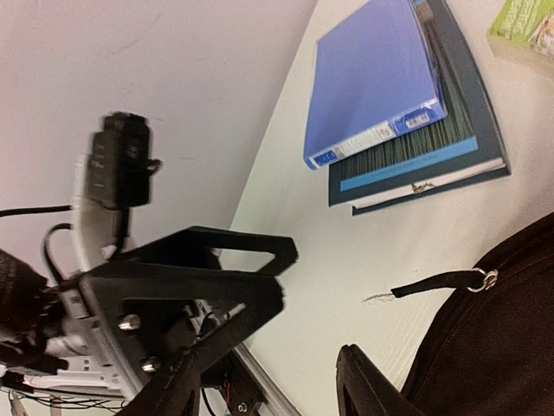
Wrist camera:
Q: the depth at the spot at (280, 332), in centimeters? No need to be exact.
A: About 37 centimeters.
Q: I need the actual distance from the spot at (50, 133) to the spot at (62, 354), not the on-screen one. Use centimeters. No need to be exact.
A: Approximately 35 centimeters.
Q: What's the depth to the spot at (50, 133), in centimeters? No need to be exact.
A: The camera is 36 centimeters from the spot at (50, 133).
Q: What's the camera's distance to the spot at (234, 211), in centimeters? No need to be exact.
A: 56 centimeters from the camera.
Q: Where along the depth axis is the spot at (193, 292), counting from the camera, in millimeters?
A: About 108 millimeters.
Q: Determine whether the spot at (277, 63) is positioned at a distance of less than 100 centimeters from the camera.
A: Yes
